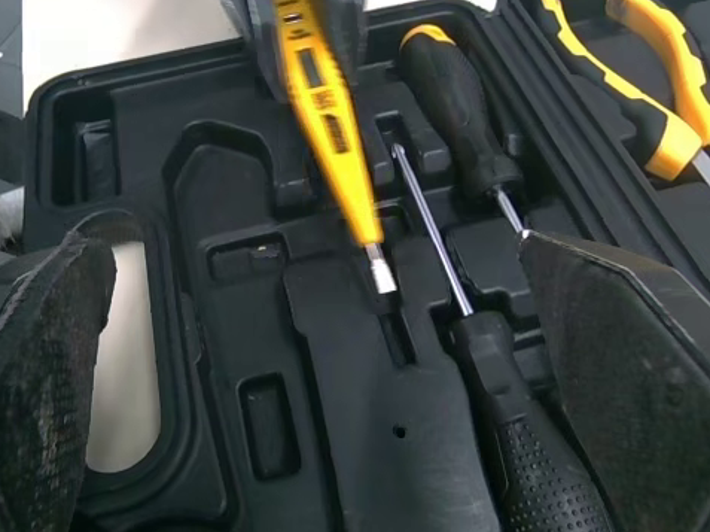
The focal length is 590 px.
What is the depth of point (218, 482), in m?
0.159
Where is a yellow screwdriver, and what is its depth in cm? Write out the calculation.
Location: (319, 97)
Edge pixels: (310, 143), (356, 125)
Span in pixels = sqrt((356 - 310)**2 + (143 - 125)**2) = 49 px
Physical span ~ 1.6 cm
Depth = focal length * physical span / span in pixels = 590 * 1.6 / 49 = 19.3 cm
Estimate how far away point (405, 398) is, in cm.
16.7
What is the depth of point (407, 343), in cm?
17.8
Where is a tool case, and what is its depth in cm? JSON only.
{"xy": [316, 429], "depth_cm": 17.0}
